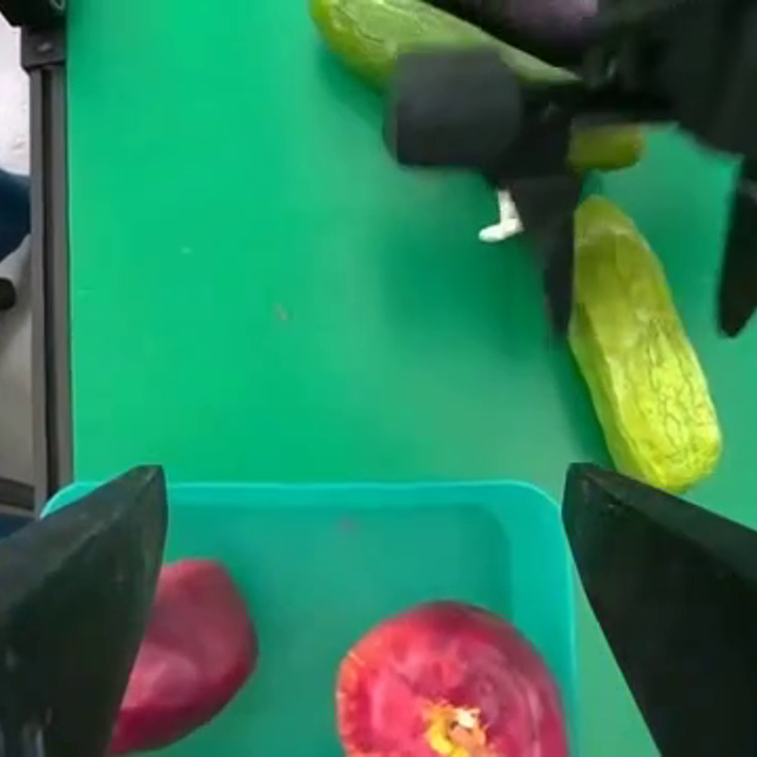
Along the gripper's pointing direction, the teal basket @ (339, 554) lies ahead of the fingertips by 0.152 m.
